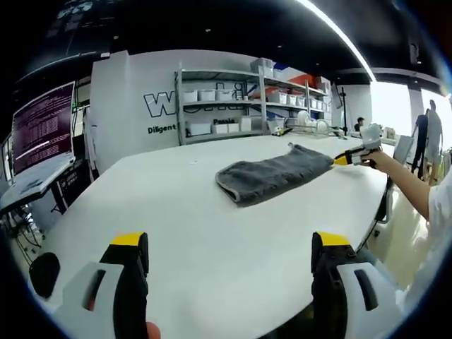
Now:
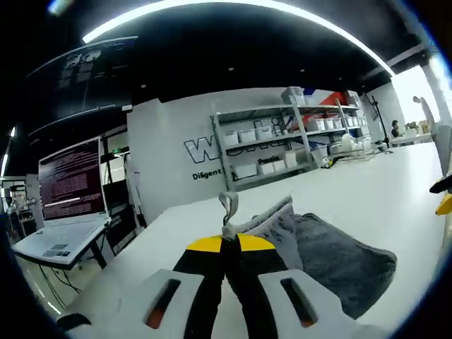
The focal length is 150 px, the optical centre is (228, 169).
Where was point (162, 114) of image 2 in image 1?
[128, 66]
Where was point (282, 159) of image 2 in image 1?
[238, 122]
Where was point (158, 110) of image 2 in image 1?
[125, 62]
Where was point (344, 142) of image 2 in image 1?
[299, 117]
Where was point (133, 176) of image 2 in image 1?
[90, 129]
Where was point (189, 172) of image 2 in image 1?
[145, 126]
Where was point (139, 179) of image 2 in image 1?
[96, 132]
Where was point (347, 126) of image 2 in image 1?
[309, 107]
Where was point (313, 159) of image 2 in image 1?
[268, 128]
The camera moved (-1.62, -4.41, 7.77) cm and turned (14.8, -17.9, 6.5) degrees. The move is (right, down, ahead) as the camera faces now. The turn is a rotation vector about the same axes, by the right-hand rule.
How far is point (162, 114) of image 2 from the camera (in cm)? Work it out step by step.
Match in image 1: (128, 66)
Lens distortion: too large to triangulate
Estimated depth ≈ 261.1 cm
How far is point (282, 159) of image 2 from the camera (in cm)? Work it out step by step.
Match in image 1: (238, 122)
Lens distortion: small
Without the rotation = (238, 122) rotated by (-14.8, 17.9, -6.5) degrees = (283, 157)
Parallax in y = 157 - 159 = -2 px, too small to triangulate
Estimated depth ≈ 282.7 cm
